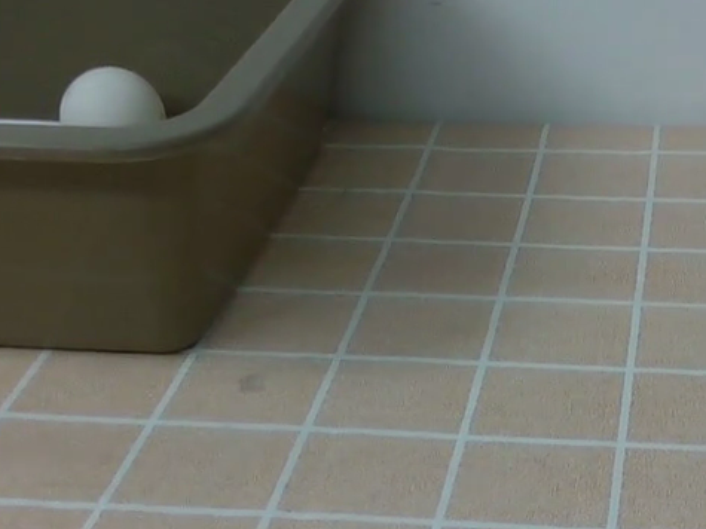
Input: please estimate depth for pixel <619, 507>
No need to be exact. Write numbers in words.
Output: Fourteen inches
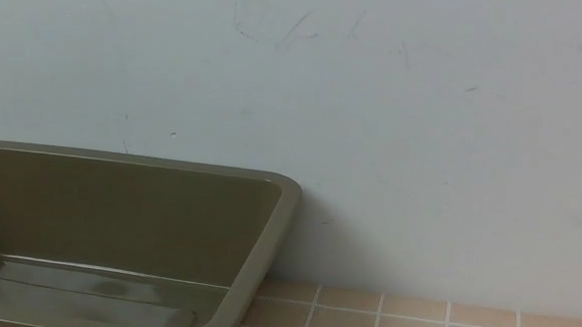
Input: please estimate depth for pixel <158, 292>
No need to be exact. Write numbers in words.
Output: Twenty-seven inches
